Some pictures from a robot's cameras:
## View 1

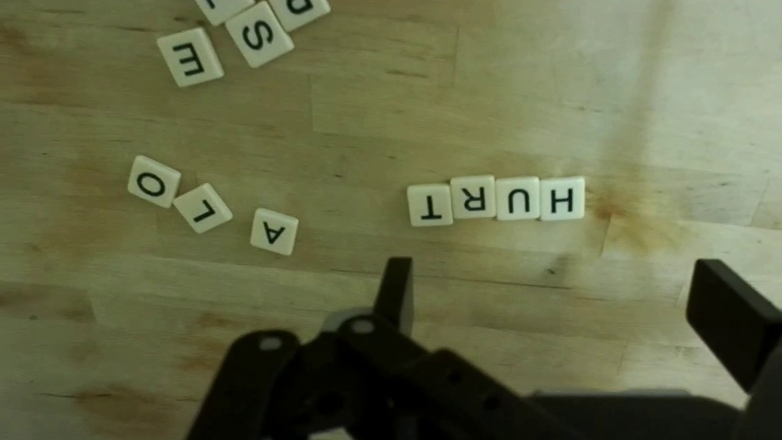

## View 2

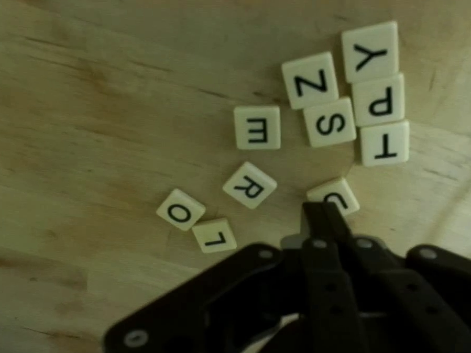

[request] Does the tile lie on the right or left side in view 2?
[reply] right
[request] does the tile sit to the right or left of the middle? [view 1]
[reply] left
